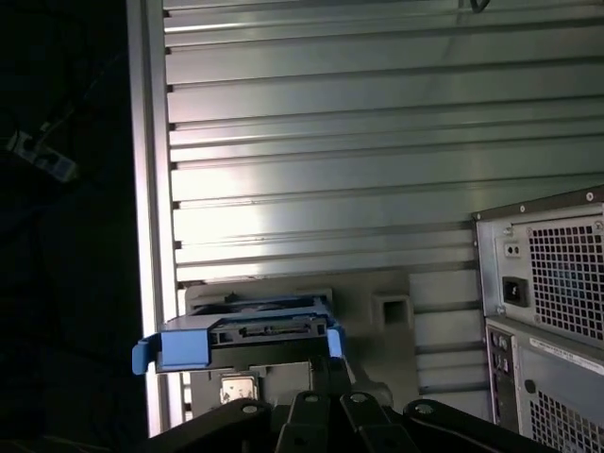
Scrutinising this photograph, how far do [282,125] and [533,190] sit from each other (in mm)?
260

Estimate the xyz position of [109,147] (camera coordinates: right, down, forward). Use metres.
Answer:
(-0.627, -0.272, 1.204)

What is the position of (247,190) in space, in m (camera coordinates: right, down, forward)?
(-0.054, -0.041, 0.371)

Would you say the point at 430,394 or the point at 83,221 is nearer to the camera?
the point at 430,394

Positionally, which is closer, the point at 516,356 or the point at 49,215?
the point at 516,356

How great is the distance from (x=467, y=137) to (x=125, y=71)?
121.1 cm

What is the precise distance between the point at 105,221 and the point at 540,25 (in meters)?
1.210

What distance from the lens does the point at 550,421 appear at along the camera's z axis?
0.877ft

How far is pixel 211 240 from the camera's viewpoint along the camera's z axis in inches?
14.52

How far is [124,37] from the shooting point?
122.7cm

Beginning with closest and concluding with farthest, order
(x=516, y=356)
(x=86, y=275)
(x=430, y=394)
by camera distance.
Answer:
1. (x=516, y=356)
2. (x=430, y=394)
3. (x=86, y=275)

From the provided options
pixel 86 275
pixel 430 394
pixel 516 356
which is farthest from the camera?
pixel 86 275

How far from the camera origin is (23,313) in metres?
1.169

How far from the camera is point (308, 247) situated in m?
0.369

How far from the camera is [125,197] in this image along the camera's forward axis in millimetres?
1198

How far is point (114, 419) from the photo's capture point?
46.21 inches

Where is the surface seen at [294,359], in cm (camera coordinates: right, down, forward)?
(-0.4, 7.2, 21.0)

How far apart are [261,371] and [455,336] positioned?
190 millimetres

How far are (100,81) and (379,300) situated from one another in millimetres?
1277

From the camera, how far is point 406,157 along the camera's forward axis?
37.3 cm

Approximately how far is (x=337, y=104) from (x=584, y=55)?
0.258 m

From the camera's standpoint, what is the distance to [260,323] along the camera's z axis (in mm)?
222

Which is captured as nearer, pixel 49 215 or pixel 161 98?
pixel 161 98
